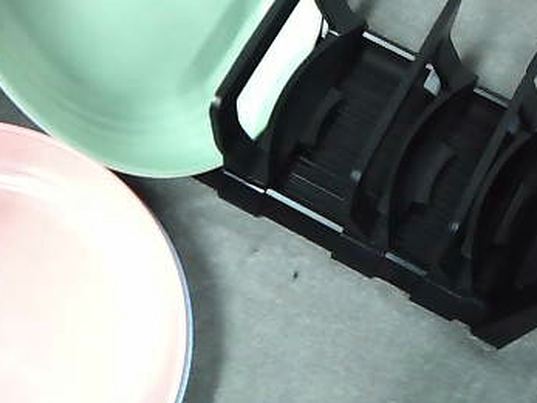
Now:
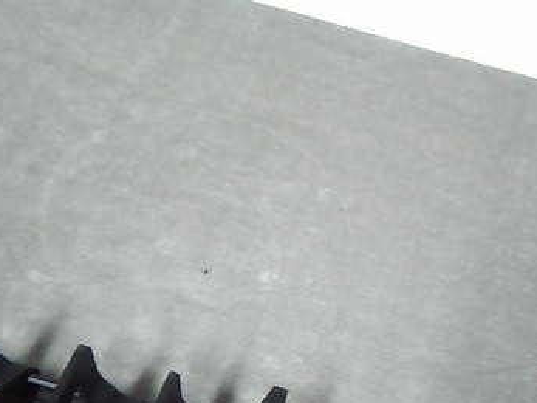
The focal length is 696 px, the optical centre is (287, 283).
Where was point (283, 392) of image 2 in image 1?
out of view
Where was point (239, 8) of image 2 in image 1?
out of view
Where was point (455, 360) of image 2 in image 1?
out of view
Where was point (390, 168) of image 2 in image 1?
out of view
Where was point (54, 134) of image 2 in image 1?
out of view
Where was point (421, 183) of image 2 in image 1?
out of view
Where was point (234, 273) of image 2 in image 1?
out of view
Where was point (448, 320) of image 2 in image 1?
out of view
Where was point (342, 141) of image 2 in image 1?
out of view
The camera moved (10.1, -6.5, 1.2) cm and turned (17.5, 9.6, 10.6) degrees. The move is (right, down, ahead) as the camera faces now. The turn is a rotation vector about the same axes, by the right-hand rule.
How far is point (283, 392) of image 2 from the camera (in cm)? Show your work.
Same point in image 1: out of view, so can't triangulate
Depth by eye ~ 32.4 cm
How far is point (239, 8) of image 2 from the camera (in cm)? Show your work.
Same point in image 1: out of view, so can't triangulate
Depth by eye ~ 61.5 cm
